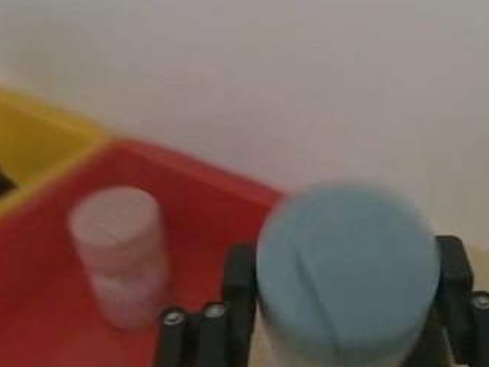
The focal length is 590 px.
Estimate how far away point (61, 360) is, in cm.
35.1
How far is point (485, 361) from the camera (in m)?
0.138
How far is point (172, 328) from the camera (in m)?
0.148
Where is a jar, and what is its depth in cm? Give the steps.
Location: (346, 278)
Edges: (257, 278), (439, 278)
Size in the image = 439 - 257 = 182 px
True size ≈ 5.0 cm
Depth = focal length × true size / size in the image = 590 × 5.0 / 182 = 16.2 cm
